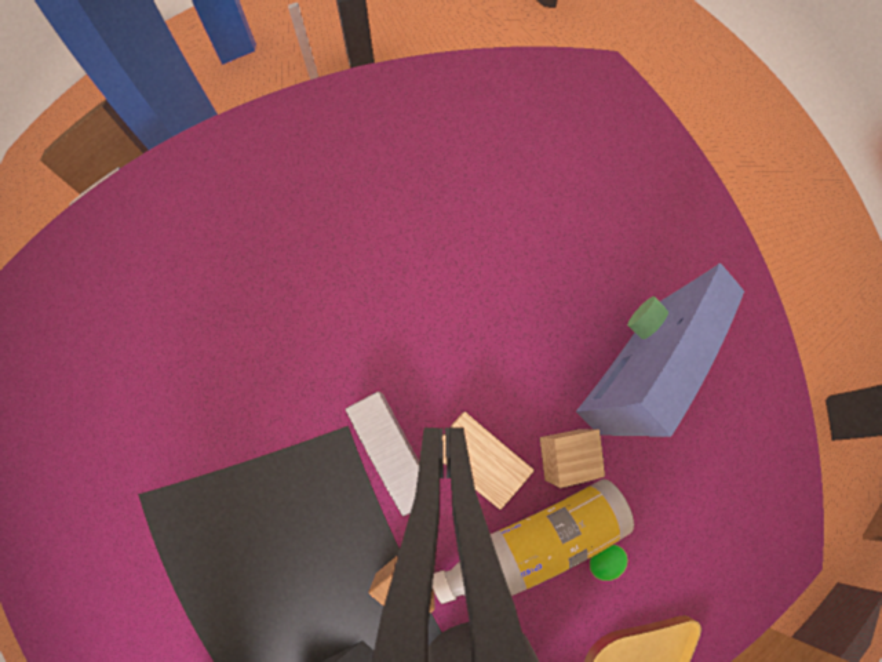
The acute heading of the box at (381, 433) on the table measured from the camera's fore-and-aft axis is 32°.
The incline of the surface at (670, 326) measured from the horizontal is 89°.
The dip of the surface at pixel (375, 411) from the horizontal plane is 0°.
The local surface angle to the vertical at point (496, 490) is 90°.
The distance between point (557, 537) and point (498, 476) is 0.077 m.
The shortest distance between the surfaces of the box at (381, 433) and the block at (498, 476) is 0.016 m.
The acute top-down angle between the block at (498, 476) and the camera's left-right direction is 41°.
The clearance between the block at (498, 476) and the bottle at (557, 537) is 0.021 m.
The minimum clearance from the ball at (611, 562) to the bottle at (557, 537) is 0.011 m.
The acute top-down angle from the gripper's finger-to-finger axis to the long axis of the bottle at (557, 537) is 20°.
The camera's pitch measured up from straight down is 15°.
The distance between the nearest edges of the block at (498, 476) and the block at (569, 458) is 0.018 m.
